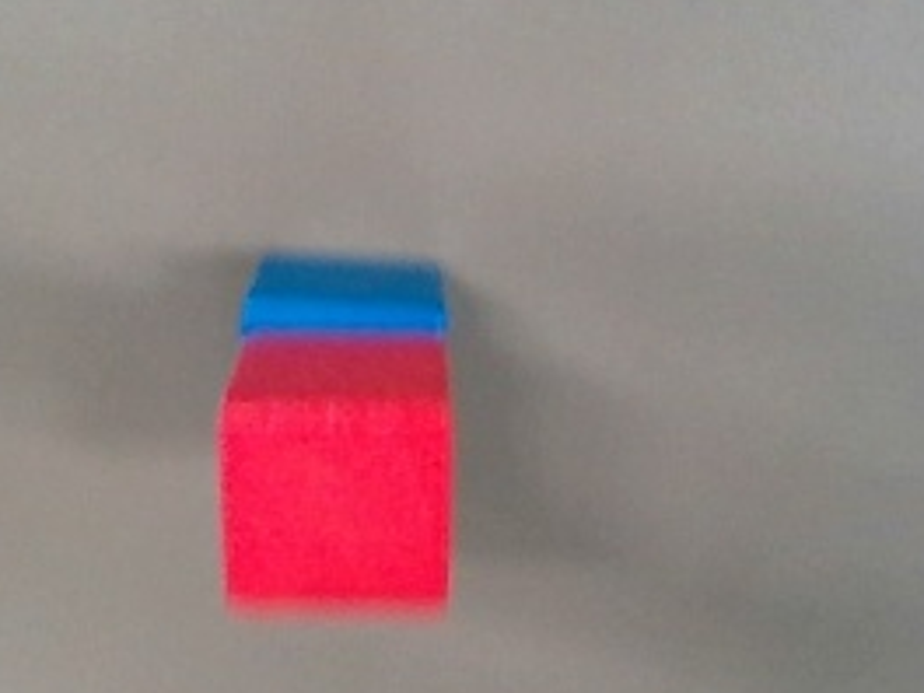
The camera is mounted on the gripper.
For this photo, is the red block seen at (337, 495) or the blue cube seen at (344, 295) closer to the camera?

red block

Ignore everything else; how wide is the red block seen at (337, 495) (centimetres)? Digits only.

4.8

